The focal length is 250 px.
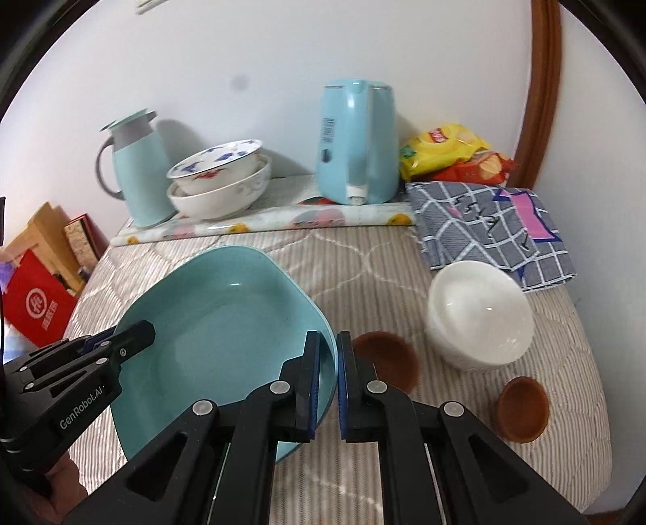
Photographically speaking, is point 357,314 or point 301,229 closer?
point 357,314

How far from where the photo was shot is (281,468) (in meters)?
0.172

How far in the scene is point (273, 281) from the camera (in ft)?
0.513

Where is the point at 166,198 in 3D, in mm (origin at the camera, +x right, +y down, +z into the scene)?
(-328, -158, 408)

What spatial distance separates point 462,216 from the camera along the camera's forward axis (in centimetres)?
30.9

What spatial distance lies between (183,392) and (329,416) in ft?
0.440

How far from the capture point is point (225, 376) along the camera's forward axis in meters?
0.134

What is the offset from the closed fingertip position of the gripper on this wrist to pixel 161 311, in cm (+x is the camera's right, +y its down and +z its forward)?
(-12.4, -1.0, 2.3)

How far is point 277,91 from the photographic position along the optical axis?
37.1 centimetres

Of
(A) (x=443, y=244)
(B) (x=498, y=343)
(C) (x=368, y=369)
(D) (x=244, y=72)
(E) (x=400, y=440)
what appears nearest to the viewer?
(E) (x=400, y=440)

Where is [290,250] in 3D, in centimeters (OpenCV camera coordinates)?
(-5.4, -3.6, 34.9)

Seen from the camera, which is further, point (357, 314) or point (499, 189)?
point (499, 189)

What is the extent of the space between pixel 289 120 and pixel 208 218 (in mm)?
250

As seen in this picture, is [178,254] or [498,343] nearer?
[498,343]

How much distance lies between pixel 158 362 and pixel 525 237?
1.529 feet

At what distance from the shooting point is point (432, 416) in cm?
6.4

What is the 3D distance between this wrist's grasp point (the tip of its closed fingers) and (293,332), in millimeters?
23

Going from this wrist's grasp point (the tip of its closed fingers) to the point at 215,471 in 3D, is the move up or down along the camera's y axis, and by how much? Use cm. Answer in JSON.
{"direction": "down", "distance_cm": 2.0}

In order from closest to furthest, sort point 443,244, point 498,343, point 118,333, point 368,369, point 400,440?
point 400,440, point 368,369, point 118,333, point 498,343, point 443,244

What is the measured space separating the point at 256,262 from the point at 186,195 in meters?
0.299

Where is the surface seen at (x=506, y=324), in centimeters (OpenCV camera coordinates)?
(19.5, 5.3, 21.8)

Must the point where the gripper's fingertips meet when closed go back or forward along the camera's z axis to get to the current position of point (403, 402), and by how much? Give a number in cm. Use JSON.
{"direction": "back", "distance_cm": 6.1}

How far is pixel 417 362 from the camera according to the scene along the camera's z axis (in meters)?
0.206

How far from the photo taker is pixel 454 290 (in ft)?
0.803

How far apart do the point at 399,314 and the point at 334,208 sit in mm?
183

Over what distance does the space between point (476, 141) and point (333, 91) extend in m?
0.261

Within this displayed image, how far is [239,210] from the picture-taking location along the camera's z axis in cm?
37.9
